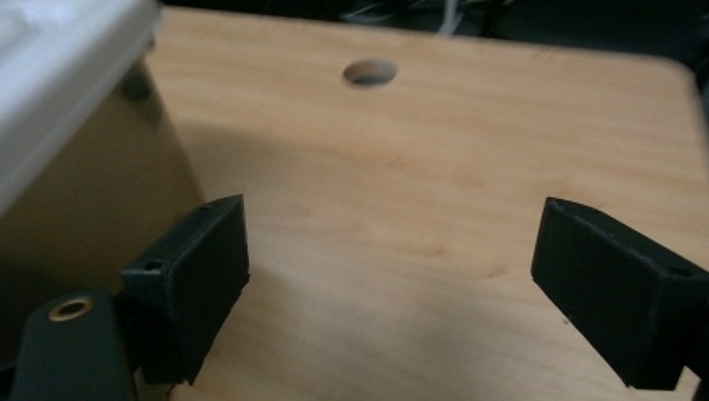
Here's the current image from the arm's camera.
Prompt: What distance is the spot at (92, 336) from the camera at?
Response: Approx. 5.3cm.

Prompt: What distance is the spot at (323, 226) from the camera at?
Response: Approx. 22.1cm.

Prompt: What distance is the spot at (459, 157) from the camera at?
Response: Approx. 25.0cm.

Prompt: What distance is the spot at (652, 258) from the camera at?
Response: Approx. 6.5cm.

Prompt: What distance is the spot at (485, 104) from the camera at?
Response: Approx. 28.7cm.

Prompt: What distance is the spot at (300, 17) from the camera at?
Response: Approx. 153.6cm.

